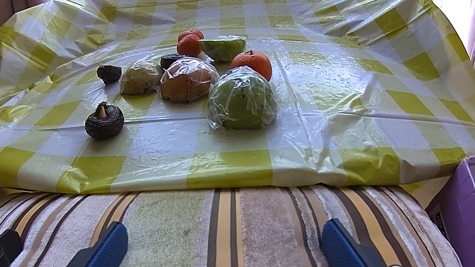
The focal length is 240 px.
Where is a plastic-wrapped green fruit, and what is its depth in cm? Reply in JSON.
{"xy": [242, 99], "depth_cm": 18.2}
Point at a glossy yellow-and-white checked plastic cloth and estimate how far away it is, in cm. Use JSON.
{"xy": [379, 96], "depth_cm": 23.1}
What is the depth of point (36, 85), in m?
0.32
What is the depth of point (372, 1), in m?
0.35
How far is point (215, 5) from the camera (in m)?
0.50
